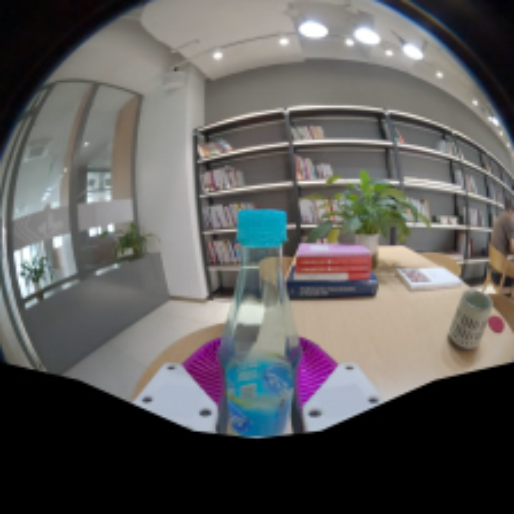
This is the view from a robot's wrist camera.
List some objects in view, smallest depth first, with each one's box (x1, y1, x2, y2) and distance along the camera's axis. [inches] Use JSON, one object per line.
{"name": "red book", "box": [296, 255, 372, 268], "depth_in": 18.4}
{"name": "dark blue book", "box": [287, 266, 379, 301], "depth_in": 20.4}
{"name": "purple book", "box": [296, 243, 372, 259], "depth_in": 21.2}
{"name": "green potted plant", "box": [307, 170, 429, 268], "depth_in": 22.5}
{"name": "green potted plant", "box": [115, 223, 154, 262], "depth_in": 80.3}

